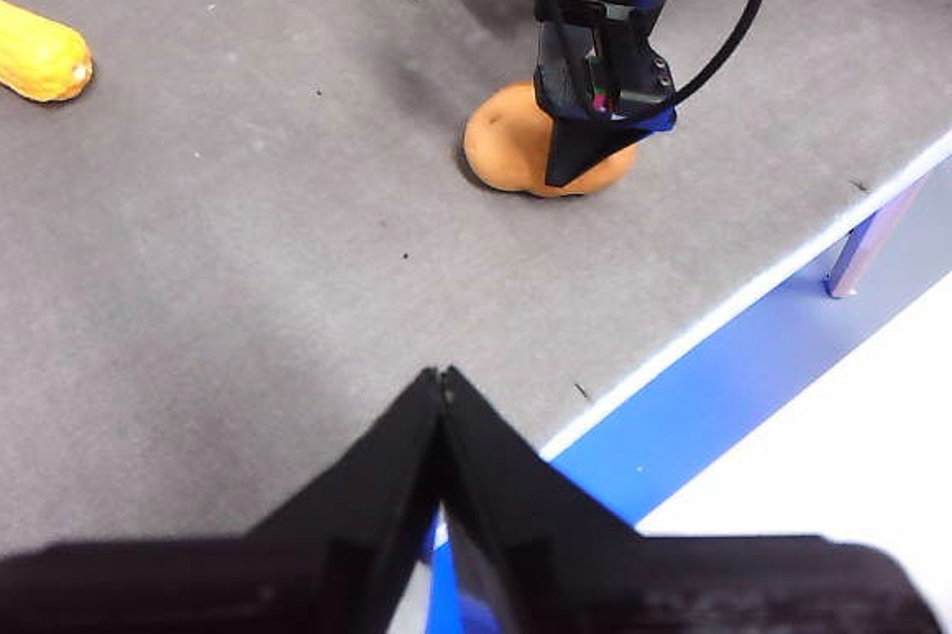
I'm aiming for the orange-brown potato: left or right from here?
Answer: Right.
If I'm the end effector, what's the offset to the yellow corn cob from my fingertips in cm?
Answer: Left 23.5 centimetres, up 2.0 centimetres, forward 33.9 centimetres.
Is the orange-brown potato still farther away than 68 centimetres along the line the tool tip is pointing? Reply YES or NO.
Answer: NO.
